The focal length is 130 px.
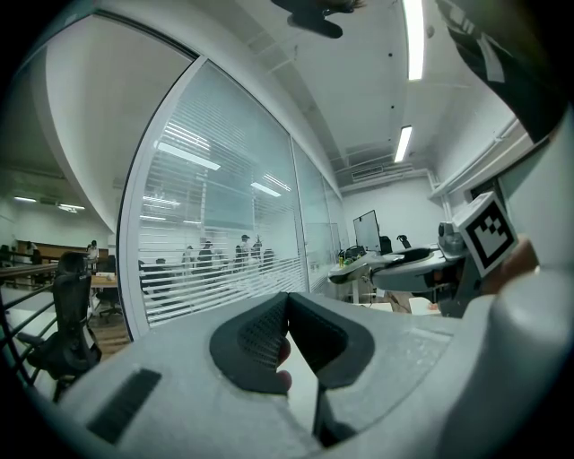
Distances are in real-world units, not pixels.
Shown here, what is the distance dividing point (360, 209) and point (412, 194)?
163.3cm

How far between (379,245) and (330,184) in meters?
1.647

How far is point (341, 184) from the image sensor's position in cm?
385.5

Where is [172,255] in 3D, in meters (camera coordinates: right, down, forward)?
(-0.389, 0.095, 0.370)

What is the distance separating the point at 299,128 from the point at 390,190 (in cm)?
340.4

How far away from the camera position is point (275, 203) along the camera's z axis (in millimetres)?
937

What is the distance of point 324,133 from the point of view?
8.181 feet

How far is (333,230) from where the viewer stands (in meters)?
2.234

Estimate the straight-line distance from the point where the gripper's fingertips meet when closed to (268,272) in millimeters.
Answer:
701

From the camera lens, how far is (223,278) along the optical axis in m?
0.526

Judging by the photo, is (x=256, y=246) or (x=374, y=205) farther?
(x=374, y=205)

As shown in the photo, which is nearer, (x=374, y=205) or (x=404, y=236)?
(x=404, y=236)

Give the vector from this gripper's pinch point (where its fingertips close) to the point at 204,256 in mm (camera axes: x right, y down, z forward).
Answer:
(-337, 60, 363)

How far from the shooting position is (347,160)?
3.280 m

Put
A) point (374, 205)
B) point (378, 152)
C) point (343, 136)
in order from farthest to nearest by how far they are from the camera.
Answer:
1. point (374, 205)
2. point (378, 152)
3. point (343, 136)

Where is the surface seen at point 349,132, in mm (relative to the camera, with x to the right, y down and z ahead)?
(1272, -2006, 2358)

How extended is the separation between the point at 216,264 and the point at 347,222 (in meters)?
4.128

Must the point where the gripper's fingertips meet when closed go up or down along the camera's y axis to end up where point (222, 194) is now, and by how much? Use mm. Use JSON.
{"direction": "up", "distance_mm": 208}

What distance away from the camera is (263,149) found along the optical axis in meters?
0.892

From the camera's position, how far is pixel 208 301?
1.440 ft

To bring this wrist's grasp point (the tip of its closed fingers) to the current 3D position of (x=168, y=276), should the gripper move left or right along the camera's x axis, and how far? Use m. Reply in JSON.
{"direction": "left", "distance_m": 0.399}

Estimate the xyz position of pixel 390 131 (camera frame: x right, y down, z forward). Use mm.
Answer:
(2268, -2150, 2207)

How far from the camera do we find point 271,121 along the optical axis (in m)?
1.052

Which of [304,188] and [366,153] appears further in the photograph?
[366,153]

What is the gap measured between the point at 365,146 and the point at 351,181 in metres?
1.131

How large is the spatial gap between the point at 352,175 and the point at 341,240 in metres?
1.956

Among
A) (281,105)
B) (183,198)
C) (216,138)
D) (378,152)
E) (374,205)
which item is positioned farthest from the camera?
(374,205)
